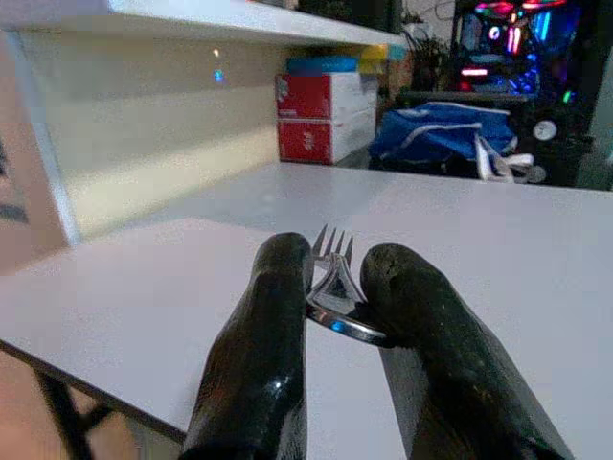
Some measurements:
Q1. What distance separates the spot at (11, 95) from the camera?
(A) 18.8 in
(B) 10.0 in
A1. (A)

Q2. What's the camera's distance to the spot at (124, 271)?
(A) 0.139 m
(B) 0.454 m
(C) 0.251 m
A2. (B)

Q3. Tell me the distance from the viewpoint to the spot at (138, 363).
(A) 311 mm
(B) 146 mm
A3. (A)

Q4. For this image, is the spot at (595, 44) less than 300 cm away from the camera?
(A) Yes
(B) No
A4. (A)

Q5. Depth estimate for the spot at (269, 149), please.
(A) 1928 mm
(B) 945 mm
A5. (B)

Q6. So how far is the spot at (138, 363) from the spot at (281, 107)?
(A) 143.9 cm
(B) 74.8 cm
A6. (B)

